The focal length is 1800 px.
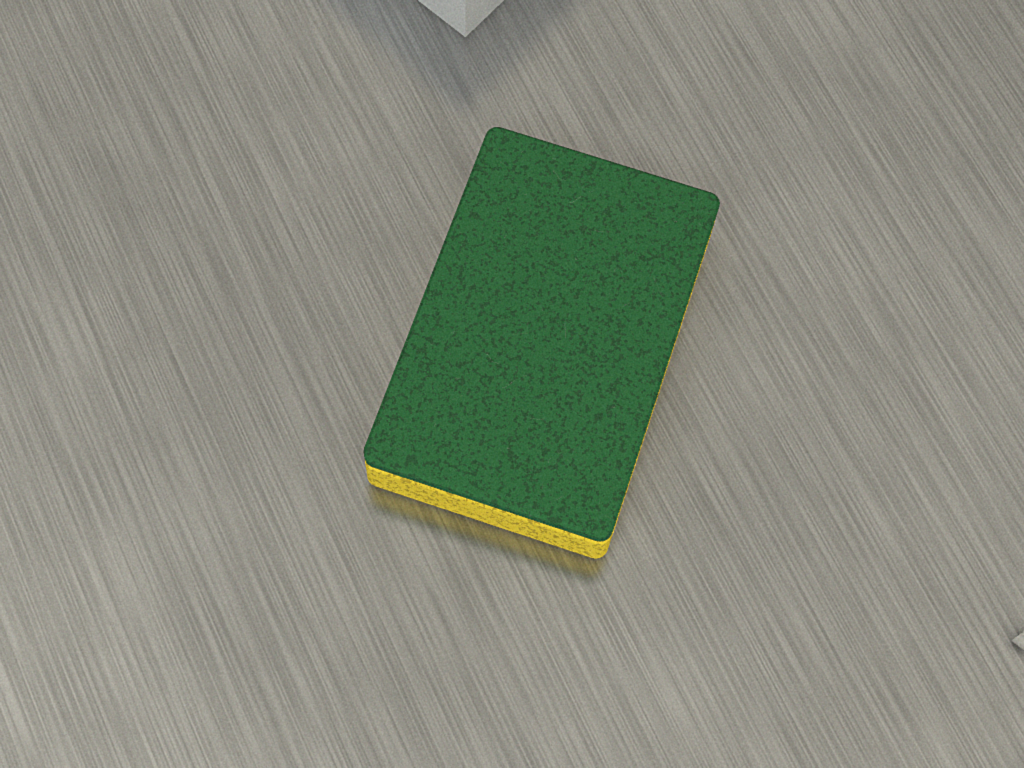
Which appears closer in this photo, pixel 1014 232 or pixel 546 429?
pixel 546 429

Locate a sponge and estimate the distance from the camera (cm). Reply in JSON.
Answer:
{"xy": [542, 342], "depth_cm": 52.7}

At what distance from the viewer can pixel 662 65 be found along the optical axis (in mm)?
590

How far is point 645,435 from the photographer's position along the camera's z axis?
544 mm

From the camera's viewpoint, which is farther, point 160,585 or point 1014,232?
point 1014,232

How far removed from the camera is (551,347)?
52.6 cm

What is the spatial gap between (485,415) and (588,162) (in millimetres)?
88

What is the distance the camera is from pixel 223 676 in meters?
0.514

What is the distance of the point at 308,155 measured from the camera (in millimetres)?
575

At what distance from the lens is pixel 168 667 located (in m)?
0.514

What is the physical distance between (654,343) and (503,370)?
4.5 cm

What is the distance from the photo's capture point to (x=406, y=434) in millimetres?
516

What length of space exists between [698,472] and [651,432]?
0.019 m

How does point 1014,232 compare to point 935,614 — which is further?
point 1014,232

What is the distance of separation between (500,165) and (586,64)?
0.063 metres

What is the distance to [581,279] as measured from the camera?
0.535 metres

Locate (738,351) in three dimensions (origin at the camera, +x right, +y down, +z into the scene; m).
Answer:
(0.070, -0.010, 0.554)

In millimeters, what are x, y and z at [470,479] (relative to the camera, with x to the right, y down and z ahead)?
(-12, 27, 511)
